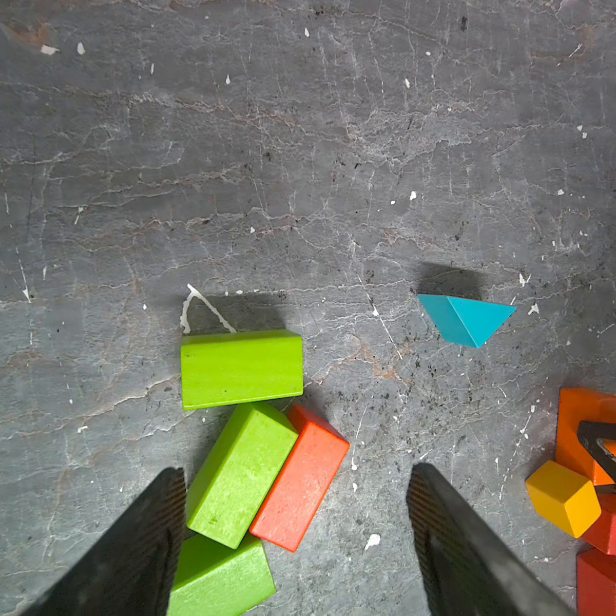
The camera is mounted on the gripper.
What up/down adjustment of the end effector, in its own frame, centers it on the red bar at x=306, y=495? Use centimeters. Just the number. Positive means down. 8.1
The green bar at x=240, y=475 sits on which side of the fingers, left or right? left
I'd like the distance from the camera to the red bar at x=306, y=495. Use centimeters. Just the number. 18.2
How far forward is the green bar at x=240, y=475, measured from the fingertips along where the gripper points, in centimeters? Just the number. 5.3
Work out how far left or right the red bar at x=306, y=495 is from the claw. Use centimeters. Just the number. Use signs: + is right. 0.5
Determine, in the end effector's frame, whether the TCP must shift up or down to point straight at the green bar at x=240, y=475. down
